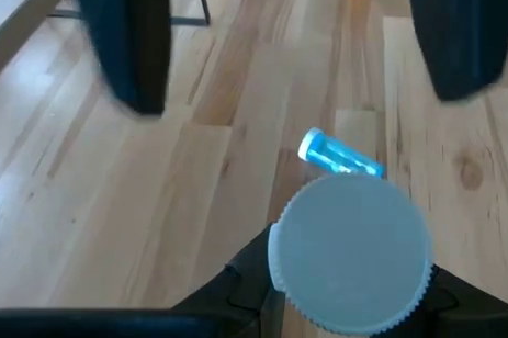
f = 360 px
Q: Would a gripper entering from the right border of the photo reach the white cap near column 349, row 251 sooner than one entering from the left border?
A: yes
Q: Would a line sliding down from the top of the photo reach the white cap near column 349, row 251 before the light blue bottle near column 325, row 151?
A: no
